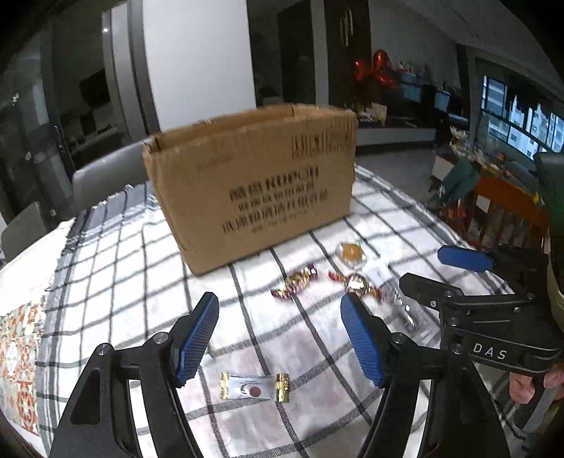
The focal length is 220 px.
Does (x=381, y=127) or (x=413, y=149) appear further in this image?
(x=413, y=149)

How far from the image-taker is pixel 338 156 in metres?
0.24

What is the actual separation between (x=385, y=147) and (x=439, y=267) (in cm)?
279.8

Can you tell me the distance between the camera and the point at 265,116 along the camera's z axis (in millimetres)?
306

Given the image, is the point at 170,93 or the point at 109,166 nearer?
the point at 109,166

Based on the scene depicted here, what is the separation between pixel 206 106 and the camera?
1041mm

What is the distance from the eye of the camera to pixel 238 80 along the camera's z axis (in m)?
1.02

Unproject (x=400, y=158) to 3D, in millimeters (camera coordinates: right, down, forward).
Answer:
(1562, -1048, 2331)

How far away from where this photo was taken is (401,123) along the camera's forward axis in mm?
2293

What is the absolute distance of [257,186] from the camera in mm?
214

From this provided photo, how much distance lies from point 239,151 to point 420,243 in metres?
0.27

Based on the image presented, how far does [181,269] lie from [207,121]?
0.21m

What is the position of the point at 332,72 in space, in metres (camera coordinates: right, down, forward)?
(0.588, -1.855, 1.814)

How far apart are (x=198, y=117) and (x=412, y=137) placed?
274.8 centimetres

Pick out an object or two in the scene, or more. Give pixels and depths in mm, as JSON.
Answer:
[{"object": "cardboard box", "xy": [254, 183], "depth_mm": 211}, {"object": "small white snack packet", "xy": [254, 382], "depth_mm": 154}]

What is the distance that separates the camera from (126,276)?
0.850ft

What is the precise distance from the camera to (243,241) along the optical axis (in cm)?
25.0

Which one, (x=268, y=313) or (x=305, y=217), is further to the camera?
(x=305, y=217)
